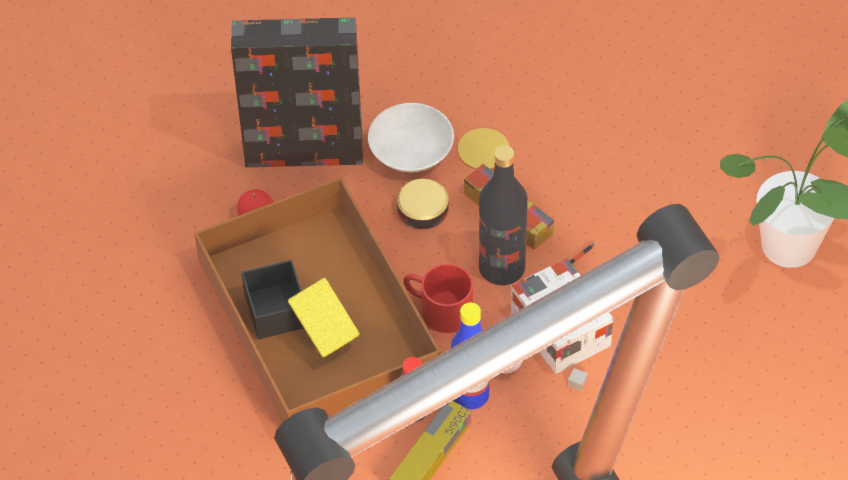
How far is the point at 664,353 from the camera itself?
3852 millimetres

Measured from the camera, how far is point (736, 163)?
3.694 metres

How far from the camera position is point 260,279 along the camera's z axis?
153.82 inches

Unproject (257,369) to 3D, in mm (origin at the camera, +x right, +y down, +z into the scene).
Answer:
(-262, 204, 3821)

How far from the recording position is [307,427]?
3075mm

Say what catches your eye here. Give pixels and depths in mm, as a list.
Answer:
- bin (272, 298): 3918 mm
- bowl (410, 137): 4111 mm

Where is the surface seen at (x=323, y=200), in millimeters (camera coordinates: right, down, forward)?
(-166, -65, 3995)

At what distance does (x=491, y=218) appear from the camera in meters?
3.794

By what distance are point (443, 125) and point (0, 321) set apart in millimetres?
807

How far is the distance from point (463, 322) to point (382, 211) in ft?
1.466

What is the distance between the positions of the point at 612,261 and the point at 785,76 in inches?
45.92

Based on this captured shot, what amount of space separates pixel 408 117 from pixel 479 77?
161 mm

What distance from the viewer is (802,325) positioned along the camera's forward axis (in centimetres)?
388.0

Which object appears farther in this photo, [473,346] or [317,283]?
[317,283]

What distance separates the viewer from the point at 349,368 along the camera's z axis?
3.841 m

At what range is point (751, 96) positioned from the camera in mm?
4158

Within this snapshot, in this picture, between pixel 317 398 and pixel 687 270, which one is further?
pixel 317 398

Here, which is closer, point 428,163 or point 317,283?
point 317,283
